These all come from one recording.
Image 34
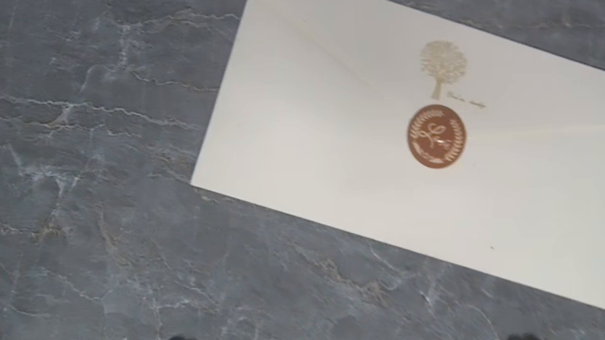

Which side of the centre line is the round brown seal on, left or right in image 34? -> Right.
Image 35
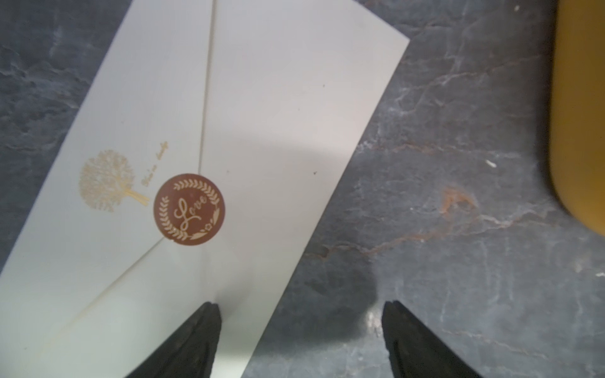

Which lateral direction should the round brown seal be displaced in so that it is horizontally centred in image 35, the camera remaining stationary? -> Right.
